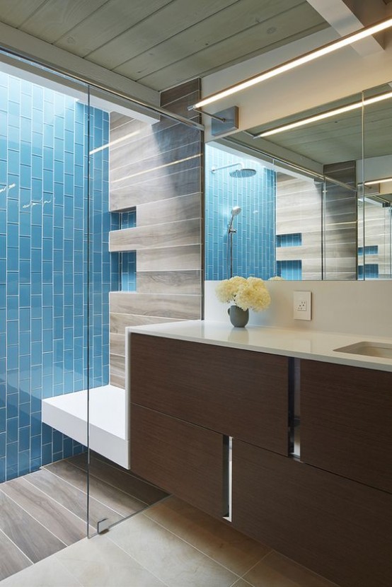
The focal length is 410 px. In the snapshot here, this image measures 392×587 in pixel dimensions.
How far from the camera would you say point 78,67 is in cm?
223

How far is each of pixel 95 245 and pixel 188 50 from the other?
1.11 meters

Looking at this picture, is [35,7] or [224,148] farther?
[224,148]

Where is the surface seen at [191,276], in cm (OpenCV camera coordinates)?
(-3, -10, 237)

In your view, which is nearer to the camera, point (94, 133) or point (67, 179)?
point (94, 133)

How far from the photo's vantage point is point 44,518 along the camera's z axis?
207 cm

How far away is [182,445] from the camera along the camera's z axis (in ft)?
5.66

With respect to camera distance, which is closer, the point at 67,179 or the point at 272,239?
the point at 272,239

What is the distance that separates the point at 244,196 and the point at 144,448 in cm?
136

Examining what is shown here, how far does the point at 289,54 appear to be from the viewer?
2.00 m

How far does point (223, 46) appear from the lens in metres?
2.06

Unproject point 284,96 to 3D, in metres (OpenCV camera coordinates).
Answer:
(0.43, -0.97, 2.02)

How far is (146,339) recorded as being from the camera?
188 centimetres

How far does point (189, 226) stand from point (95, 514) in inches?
61.7

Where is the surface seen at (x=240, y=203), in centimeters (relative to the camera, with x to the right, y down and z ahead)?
(24, -48, 221)

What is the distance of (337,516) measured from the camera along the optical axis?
125cm

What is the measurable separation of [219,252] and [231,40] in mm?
1051

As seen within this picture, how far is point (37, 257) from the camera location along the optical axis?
7.61 feet

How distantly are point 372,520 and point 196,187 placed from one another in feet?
5.86

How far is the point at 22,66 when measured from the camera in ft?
6.74

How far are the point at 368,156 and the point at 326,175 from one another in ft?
0.61
